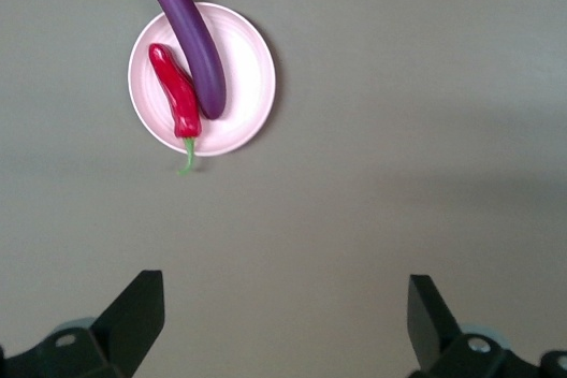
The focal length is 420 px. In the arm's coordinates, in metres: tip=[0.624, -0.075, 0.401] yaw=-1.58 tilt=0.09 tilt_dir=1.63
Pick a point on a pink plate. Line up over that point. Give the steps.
Pink plate: at (246, 56)
Spot straight below the gripper: (333, 158)
Offset right in the image ~ -0.110 m
Offset up in the image ~ 0.138 m
Image right, in the arm's axes = (cos(yaw), sin(yaw)) = (cos(-1.58), sin(-1.58)) = (-0.009, -1.000)
Image up, in the arm's axes = (-sin(yaw), cos(yaw)) = (1.000, -0.009)
Move = offset right * image right + offset up * image up = -0.110 * (-0.009, -1.000) + 0.138 * (1.000, -0.009) = (0.139, 0.109) m
New position = tip + move = (0.624, -0.075) + (0.139, 0.109) = (0.763, 0.034) m
Distance to move = sqrt(0.139**2 + 0.109**2) = 0.177 m
Lined up before moving (within 0.02 m)? 0.177 >= 0.02, so no
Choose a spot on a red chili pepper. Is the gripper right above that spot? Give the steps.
Red chili pepper: at (174, 80)
Spot straight below the gripper: (333, 158)
Offset right in the image ~ -0.199 m
Offset up in the image ~ 0.109 m
Image right, in the arm's axes = (cos(yaw), sin(yaw)) = (cos(-1.58), sin(-1.58)) = (-0.009, -1.000)
Image up, in the arm's axes = (-sin(yaw), cos(yaw)) = (1.000, -0.009)
Move = offset right * image right + offset up * image up = -0.199 * (-0.009, -1.000) + 0.109 * (1.000, -0.009) = (0.111, 0.198) m
New position = tip + move = (0.624, -0.075) + (0.111, 0.198) = (0.735, 0.123) m
Distance to move = sqrt(0.111**2 + 0.198**2) = 0.227 m
Lined up (within 0.02 m)? 0.227 >= 0.02, so no
